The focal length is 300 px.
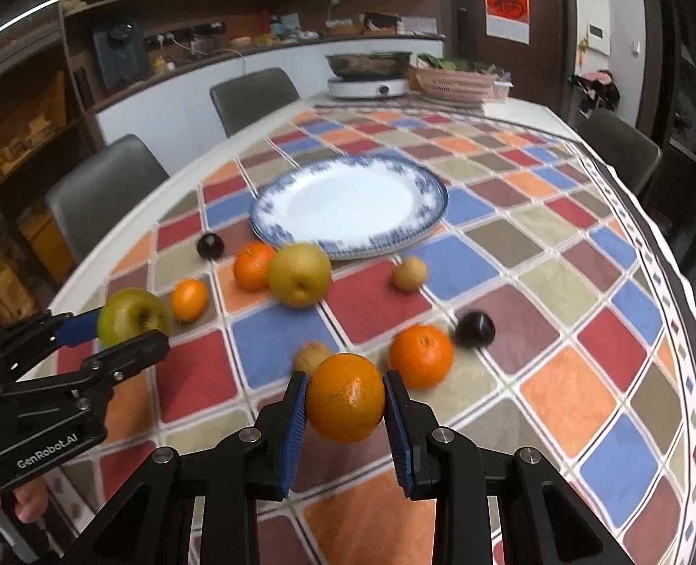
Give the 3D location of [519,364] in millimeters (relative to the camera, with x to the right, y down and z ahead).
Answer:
(118, 55, 174)

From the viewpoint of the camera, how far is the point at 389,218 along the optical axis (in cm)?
29.5

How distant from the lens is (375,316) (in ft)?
0.709

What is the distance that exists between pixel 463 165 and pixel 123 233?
527mm

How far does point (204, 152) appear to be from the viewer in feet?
3.553

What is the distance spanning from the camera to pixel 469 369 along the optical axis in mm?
178

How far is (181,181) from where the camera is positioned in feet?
1.520

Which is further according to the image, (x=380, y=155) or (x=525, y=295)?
(x=380, y=155)

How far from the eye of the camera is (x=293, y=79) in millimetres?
1501

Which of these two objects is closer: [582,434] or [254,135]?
[582,434]

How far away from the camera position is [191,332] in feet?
0.722

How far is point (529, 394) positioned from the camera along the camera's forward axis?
0.158 metres

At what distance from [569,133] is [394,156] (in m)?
0.615

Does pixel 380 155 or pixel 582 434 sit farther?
pixel 380 155

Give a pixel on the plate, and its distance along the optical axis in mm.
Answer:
[341, 251], 249 mm

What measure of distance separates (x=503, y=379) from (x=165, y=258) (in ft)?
1.153

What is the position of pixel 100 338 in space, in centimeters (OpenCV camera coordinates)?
(-13.8, 2.9, 12.1)

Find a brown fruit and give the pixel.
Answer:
(310, 356)

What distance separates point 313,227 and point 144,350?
206mm
